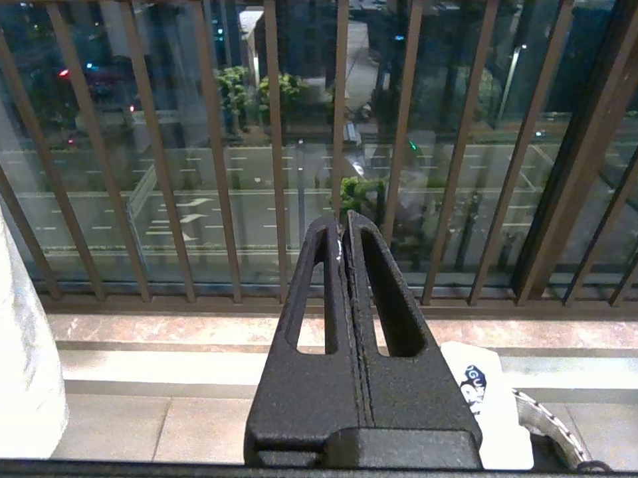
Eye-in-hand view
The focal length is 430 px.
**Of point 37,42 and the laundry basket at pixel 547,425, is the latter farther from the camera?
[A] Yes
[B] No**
[A]

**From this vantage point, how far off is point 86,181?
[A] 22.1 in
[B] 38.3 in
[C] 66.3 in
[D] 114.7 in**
[B]

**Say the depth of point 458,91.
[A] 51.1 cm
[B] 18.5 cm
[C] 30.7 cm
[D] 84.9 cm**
[D]

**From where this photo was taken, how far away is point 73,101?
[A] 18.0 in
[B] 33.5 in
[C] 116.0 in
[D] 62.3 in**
[B]

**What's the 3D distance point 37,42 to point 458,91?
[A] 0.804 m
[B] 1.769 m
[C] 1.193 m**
[A]

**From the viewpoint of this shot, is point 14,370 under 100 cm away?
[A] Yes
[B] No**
[A]

